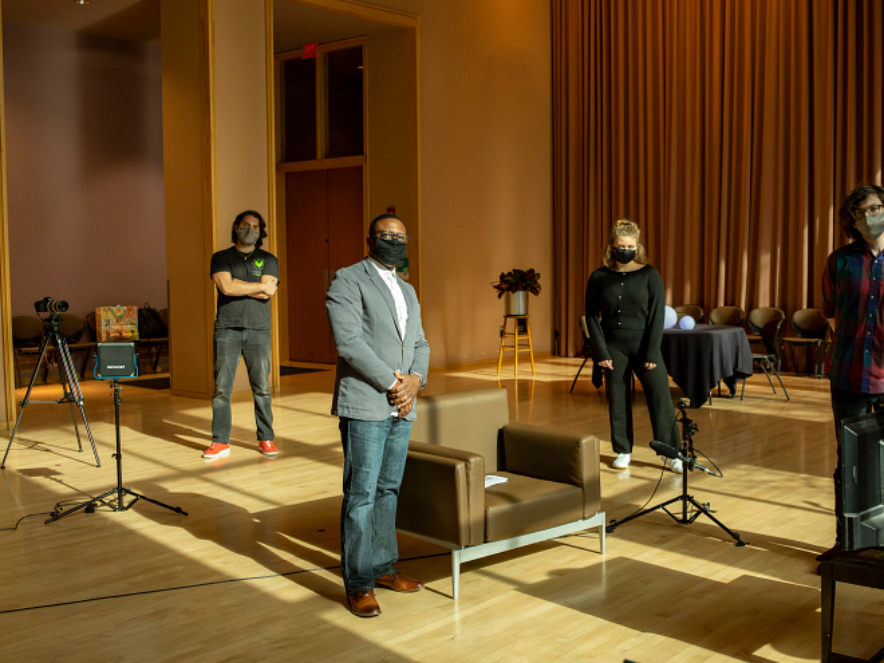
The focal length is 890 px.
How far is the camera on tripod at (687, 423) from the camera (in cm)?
477.0
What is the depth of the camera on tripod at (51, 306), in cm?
628.5
